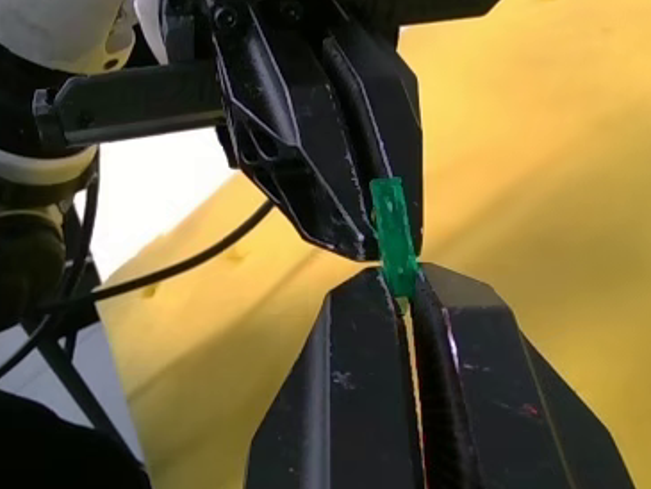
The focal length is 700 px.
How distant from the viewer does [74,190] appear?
294mm

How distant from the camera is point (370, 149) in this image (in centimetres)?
11.9

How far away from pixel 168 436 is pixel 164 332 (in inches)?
2.67

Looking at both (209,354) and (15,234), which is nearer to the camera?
(15,234)

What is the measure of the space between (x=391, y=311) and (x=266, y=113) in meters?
0.07

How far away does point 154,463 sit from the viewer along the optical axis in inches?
13.87

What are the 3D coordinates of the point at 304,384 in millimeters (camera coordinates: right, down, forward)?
(-2, 14, 71)

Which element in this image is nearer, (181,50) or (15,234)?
(181,50)

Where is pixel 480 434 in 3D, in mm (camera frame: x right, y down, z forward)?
(14, 17, 62)

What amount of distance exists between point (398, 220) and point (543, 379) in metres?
0.03

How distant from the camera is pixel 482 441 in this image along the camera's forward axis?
6.2 cm

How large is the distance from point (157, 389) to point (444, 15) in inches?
10.89

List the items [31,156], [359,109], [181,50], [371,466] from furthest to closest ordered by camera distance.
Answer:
1. [31,156]
2. [181,50]
3. [359,109]
4. [371,466]

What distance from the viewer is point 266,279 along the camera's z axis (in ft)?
1.27

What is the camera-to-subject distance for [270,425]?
6.8 cm

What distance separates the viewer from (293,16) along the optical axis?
146mm

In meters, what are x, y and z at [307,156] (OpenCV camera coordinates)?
(-0.003, -0.015, 0.117)

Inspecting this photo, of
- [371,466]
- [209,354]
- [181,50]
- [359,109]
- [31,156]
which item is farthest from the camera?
[209,354]

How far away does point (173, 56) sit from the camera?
0.17 meters

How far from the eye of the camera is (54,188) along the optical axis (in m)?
0.28

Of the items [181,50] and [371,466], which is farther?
[181,50]

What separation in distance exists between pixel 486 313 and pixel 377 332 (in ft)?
0.04
